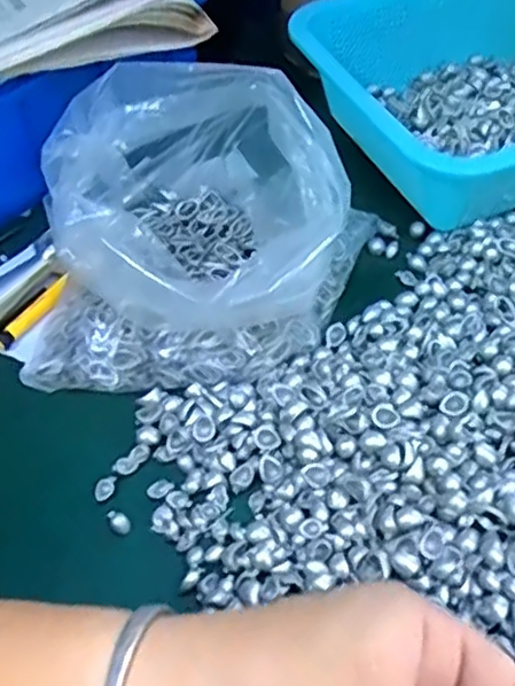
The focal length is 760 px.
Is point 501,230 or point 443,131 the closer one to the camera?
point 501,230

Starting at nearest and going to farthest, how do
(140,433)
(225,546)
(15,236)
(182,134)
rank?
(225,546), (140,433), (182,134), (15,236)

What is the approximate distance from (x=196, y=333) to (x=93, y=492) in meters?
0.09

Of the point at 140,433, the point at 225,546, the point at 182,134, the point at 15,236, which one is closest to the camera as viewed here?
the point at 225,546

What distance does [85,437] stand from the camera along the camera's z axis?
0.36 meters

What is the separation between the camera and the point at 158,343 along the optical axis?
0.37m

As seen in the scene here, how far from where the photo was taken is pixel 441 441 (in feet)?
1.08

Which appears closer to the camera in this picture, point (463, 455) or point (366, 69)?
point (463, 455)

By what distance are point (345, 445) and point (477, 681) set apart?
129 millimetres

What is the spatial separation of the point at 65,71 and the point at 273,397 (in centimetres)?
20.9

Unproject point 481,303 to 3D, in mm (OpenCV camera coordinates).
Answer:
(116, -20, 389)

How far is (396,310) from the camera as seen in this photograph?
1.279 feet

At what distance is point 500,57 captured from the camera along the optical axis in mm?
521

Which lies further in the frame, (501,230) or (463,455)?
(501,230)

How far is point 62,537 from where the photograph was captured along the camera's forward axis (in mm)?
332

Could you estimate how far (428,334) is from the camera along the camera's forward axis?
0.37 metres

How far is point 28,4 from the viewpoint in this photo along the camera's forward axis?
378 millimetres

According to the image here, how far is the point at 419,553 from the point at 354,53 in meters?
0.32

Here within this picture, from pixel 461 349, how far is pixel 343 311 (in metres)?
0.07

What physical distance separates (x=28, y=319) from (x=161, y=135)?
0.389 feet

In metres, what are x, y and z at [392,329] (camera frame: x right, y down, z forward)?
(0.067, -0.007, 0.378)

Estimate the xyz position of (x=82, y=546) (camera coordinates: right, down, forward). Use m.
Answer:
(-0.073, 0.084, 0.329)

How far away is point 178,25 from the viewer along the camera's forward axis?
409mm
